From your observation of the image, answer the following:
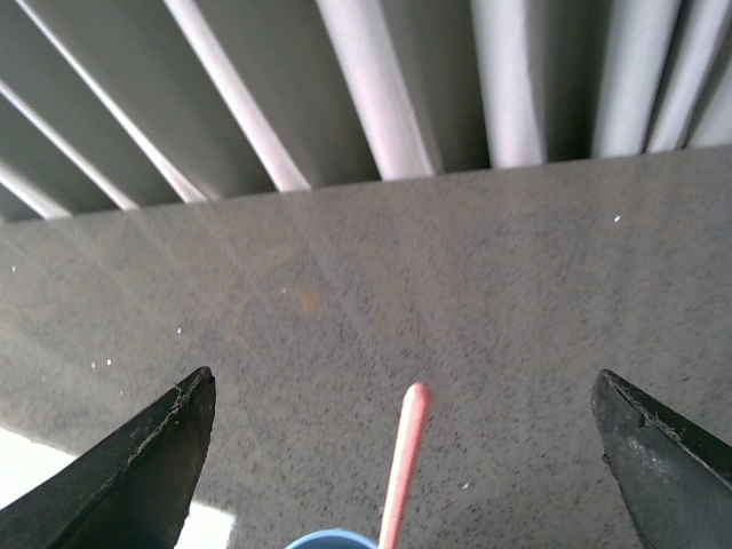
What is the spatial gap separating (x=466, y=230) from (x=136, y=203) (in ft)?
1.54

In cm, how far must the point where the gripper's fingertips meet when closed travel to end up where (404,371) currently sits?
27.4

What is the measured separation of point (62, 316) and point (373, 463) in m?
0.44

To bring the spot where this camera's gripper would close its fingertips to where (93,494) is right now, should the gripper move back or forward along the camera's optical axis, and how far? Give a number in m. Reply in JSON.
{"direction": "back", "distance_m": 0.038}

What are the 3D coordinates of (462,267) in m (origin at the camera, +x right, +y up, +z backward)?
(0.088, 0.011, -0.416)

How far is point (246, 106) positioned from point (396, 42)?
16.9 cm

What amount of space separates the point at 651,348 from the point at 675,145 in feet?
0.72

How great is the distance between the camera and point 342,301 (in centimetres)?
43.2

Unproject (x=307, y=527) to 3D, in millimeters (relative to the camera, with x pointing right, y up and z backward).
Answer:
(-41, -174, -315)

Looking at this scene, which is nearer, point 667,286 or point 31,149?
point 667,286

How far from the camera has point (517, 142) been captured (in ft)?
1.49

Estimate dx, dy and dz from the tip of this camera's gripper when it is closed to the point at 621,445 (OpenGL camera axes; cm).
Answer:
(4.3, -1.0, 1.1)

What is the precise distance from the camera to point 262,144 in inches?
20.02

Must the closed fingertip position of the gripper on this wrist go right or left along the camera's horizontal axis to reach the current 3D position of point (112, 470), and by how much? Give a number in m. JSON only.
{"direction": "left", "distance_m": 0.046}

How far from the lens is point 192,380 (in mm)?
91

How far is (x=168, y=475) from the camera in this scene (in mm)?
80

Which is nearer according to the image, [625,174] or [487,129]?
[625,174]

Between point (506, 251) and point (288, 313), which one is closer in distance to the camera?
point (506, 251)

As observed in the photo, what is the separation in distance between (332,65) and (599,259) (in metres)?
0.31

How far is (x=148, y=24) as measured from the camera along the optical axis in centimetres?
44.6

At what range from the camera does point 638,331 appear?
0.33 metres

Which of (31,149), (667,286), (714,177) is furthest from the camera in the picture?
(31,149)

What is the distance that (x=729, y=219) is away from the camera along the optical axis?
36.7 centimetres

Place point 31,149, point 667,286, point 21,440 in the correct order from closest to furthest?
point 667,286, point 21,440, point 31,149

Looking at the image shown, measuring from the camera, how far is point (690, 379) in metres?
0.30

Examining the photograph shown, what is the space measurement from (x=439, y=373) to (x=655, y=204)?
0.24m

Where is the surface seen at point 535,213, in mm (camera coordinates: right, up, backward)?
(161, 62, -429)
